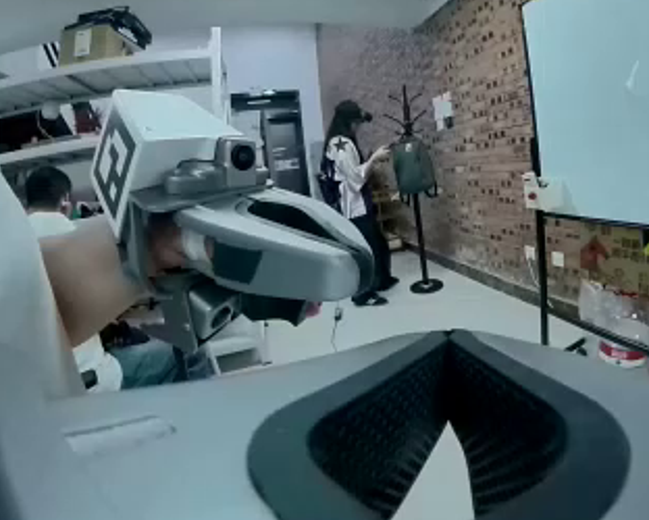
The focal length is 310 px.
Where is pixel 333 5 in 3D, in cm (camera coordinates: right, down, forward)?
(-8.1, -179.2, 187.9)

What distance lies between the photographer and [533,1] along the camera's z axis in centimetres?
59.7

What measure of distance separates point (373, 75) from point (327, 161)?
2.048 metres

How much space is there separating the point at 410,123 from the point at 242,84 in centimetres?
541.5

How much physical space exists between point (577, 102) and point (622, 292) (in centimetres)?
71.1

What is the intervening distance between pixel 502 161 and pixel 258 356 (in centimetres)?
178.1

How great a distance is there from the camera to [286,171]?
21.569 feet

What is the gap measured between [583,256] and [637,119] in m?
0.635

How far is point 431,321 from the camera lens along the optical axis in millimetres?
1800

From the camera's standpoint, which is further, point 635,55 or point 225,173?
point 635,55

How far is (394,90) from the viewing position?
9.146 ft

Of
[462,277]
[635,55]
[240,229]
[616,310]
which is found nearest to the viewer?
[240,229]

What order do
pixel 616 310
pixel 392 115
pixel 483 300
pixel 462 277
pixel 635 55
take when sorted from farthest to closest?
pixel 392 115
pixel 462 277
pixel 483 300
pixel 616 310
pixel 635 55

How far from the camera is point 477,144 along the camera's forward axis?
5.815ft

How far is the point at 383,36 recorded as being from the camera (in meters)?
2.759

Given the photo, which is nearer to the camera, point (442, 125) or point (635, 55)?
point (635, 55)

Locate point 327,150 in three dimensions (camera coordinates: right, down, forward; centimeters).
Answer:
(-0.6, -64.9, 188.4)

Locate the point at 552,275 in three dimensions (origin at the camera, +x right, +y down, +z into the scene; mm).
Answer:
(1160, 140, 1379)

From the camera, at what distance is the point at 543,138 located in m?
0.750

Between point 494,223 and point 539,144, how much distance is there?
112.4cm

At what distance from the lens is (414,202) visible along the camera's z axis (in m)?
2.093

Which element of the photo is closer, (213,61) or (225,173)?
(225,173)

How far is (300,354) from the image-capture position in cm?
178.5
